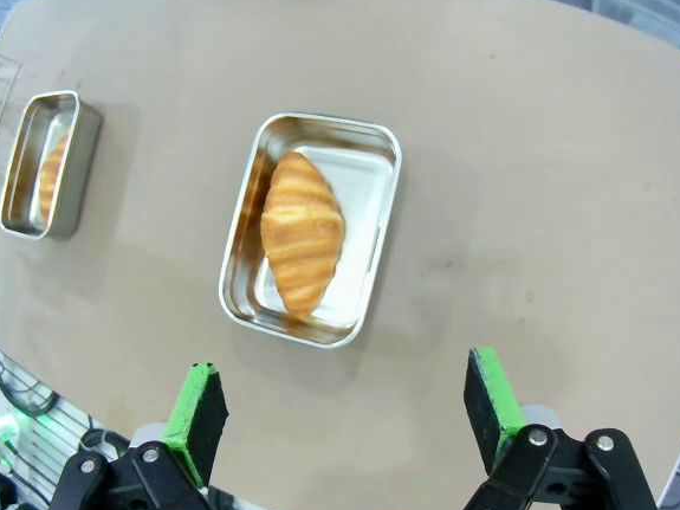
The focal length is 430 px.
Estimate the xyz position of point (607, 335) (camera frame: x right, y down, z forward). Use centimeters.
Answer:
(24.2, 7.1, 33.2)

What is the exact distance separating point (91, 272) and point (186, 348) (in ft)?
0.529

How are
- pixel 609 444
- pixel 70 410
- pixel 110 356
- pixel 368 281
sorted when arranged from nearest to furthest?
pixel 609 444 → pixel 368 281 → pixel 110 356 → pixel 70 410

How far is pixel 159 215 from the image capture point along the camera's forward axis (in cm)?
43.7

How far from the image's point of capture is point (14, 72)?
0.539 metres

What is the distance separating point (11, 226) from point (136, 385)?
0.276 m

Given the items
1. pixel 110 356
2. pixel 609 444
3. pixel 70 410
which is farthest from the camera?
pixel 70 410

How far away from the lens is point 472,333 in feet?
1.182

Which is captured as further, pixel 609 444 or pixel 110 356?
pixel 110 356

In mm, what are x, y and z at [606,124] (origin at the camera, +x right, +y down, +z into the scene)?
(254, -126, 344)

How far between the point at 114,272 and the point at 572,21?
572mm

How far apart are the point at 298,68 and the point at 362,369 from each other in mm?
305

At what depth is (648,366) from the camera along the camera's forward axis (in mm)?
319

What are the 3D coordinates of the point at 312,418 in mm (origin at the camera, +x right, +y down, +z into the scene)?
(-25, 153, 385)

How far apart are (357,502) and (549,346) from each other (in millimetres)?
233

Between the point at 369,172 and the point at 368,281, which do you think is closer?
the point at 368,281

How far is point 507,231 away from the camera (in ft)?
1.180

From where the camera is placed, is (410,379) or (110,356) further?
(110,356)

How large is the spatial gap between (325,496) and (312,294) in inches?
8.00

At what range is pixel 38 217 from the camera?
482 millimetres

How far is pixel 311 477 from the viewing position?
381 mm

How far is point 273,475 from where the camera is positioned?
389 millimetres

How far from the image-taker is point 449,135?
0.376 meters
